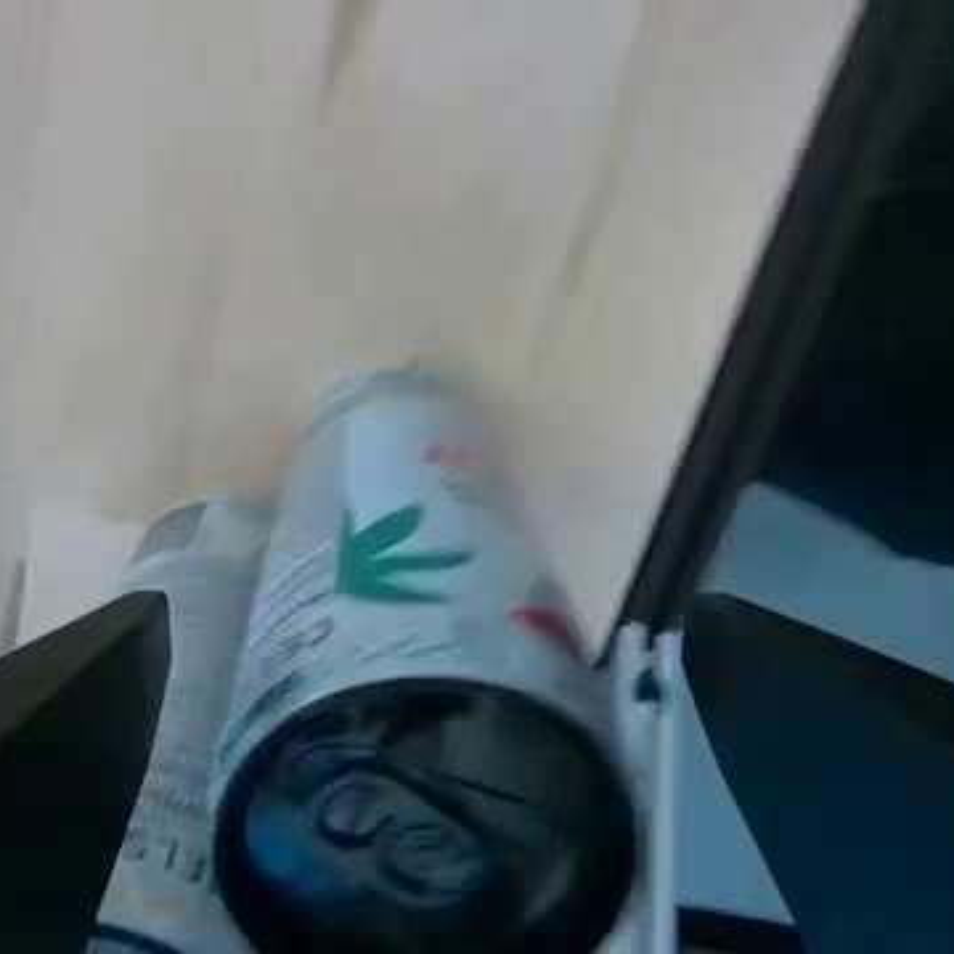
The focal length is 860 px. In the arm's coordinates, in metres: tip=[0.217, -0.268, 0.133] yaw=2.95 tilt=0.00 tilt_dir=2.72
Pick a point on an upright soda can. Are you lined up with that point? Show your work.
Upright soda can: at (409, 769)
Spot straight below the gripper: (440, 632)
Error right in the picture ≈ -0.004 m
Error up in the picture ≈ -0.013 m
Picture right, in the arm's axes = (cos(yaw), sin(yaw)) = (cos(2.95), sin(2.95)) = (-0.982, 0.190)
Picture up, in the arm's axes = (-sin(yaw), cos(yaw)) = (-0.190, -0.982)
Move = error right × picture right + error up × picture up = -0.004 × (-0.982, 0.190) + (-0.013) × (-0.190, -0.982) = (0.006, 0.012) m
New position = tip + move = (0.217, -0.268) + (0.006, 0.012) = (0.223, -0.256) m
Distance to move = √(0.006² + 0.012²) = 0.013 m
Lined up (within 0.02 m)? 0.013 < 0.02, so yes
